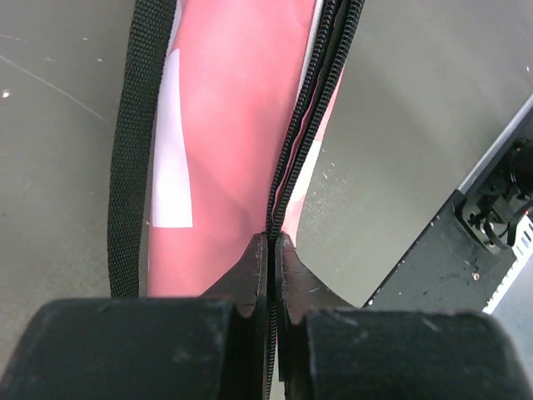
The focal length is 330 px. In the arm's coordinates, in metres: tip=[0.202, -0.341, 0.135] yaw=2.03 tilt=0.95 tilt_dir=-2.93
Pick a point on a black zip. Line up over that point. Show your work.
Black zip: at (339, 18)
Where the gripper would land: (226, 229)
Error right in the picture ≈ 0.018 m
Error up in the picture ≈ 0.090 m
Picture right, in the arm's axes = (cos(yaw), sin(yaw)) = (cos(2.03), sin(2.03)) = (-0.443, 0.896)
Picture up, in the arm's axes = (-sin(yaw), cos(yaw)) = (-0.896, -0.443)
Move = error right × picture right + error up × picture up = 0.018 × (-0.443, 0.896) + 0.090 × (-0.896, -0.443) = (-0.089, -0.024) m
New position = tip + move = (0.202, -0.341) + (-0.089, -0.024) = (0.113, -0.365) m
Distance to move = √((-0.089)² + (-0.024)²) = 0.092 m
Lined up before moving (within 0.02 m)? 0.092 ≥ 0.02, so no
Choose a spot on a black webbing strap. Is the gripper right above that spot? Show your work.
Black webbing strap: at (152, 14)
Where the gripper would land: (226, 229)
Error right in the picture ≈ -0.054 m
Error up in the picture ≈ 0.103 m
Picture right, in the arm's axes = (cos(yaw), sin(yaw)) = (cos(2.03), sin(2.03)) = (-0.443, 0.896)
Picture up, in the arm's axes = (-sin(yaw), cos(yaw)) = (-0.896, -0.443)
Move = error right × picture right + error up × picture up = -0.054 × (-0.443, 0.896) + 0.103 × (-0.896, -0.443) = (-0.068, -0.094) m
New position = tip + move = (0.202, -0.341) + (-0.068, -0.094) = (0.134, -0.435) m
Distance to move = √((-0.068)² + (-0.094)²) = 0.116 m
Lined up (within 0.02 m)? 0.116 ≥ 0.02, so no
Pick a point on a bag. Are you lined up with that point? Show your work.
Bag: at (239, 106)
Where the gripper would land: (226, 229)
Error right in the picture ≈ -0.015 m, after correcting for the viewing angle (in raw pixels, the point is right of the landing spot)
Error up in the picture ≈ 0.061 m
Picture right, in the arm's axes = (cos(yaw), sin(yaw)) = (cos(2.03), sin(2.03)) = (-0.443, 0.896)
Picture up, in the arm's axes = (-sin(yaw), cos(yaw)) = (-0.896, -0.443)
Move = error right × picture right + error up × picture up = -0.015 × (-0.443, 0.896) + 0.061 × (-0.896, -0.443) = (-0.048, -0.040) m
New position = tip + move = (0.202, -0.341) + (-0.048, -0.040) = (0.154, -0.381) m
Distance to move = √((-0.048)² + (-0.040)²) = 0.062 m
Lined up (within 0.02 m)? 0.062 ≥ 0.02, so no
